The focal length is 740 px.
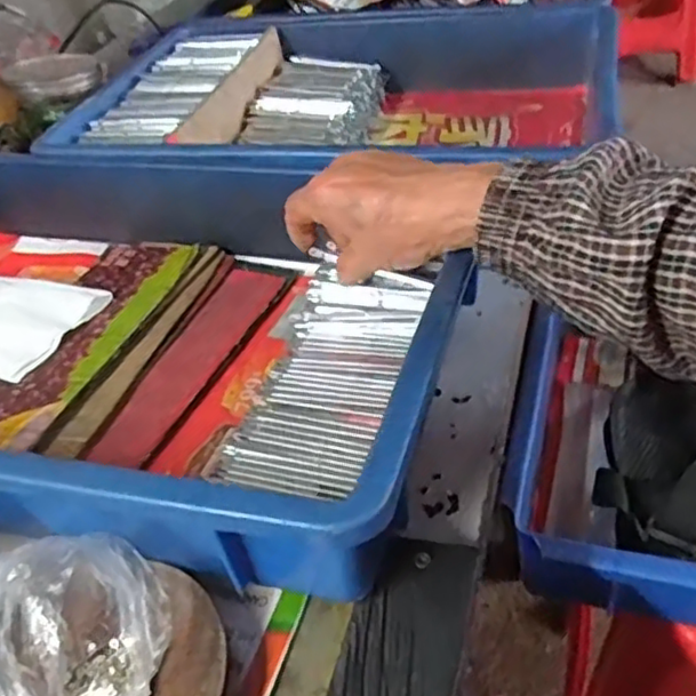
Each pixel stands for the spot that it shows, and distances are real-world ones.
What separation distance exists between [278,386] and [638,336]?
0.200 m

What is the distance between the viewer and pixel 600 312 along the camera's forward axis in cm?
34.1

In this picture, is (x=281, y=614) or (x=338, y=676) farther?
(x=281, y=614)

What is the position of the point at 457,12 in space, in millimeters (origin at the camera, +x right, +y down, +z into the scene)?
(104, -317, 702)

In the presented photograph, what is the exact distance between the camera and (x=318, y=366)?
44.1cm

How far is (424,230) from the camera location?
379 millimetres

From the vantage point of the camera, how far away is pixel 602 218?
0.325 meters

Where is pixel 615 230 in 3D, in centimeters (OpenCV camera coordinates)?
(11.5, -5.1, 31.8)

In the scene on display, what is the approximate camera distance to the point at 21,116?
0.648m

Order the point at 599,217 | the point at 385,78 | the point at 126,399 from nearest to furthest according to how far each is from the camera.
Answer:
the point at 599,217
the point at 126,399
the point at 385,78

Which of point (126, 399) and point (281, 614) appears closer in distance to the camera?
point (281, 614)

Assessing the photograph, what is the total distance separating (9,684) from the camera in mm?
288

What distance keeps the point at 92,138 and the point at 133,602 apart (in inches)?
16.45

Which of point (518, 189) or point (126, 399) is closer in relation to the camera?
point (518, 189)

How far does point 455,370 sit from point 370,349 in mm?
52

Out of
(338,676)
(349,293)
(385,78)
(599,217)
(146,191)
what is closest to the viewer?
(338,676)

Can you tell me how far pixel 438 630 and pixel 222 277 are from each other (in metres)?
0.304

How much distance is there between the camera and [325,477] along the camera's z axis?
36.9 centimetres

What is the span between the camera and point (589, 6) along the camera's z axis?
2.221ft

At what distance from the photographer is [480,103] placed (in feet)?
2.329

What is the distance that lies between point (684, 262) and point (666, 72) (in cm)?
250.7

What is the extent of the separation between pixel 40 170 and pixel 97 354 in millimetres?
192

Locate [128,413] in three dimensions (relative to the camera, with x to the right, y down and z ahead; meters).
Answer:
(-0.124, 0.037, 0.417)
